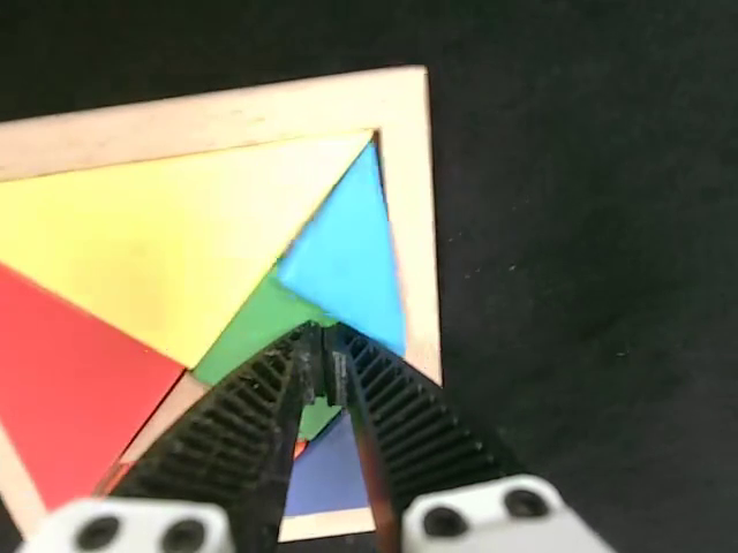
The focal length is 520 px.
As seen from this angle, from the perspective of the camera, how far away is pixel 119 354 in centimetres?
12.4

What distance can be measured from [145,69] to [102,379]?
0.239ft

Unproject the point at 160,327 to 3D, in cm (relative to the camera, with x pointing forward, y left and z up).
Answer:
(12.2, 4.7, -1.3)

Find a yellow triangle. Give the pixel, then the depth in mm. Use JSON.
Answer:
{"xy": [173, 248], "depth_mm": 114}

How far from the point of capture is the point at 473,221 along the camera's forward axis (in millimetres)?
124

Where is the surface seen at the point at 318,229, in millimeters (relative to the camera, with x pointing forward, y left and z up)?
(114, 10, 9)

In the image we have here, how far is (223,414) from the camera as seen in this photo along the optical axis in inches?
3.79

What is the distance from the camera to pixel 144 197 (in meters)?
0.11

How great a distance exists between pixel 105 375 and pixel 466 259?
9.2cm

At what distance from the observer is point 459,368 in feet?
0.46

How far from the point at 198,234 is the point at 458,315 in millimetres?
66

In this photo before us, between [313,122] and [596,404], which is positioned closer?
[313,122]

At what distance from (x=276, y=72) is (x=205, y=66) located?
0.56 inches

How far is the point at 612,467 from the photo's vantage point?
0.16 metres

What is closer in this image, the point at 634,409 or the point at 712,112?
the point at 712,112

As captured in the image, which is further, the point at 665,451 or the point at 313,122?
the point at 665,451

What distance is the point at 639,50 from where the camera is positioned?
11.1cm

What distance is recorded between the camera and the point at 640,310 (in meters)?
0.14
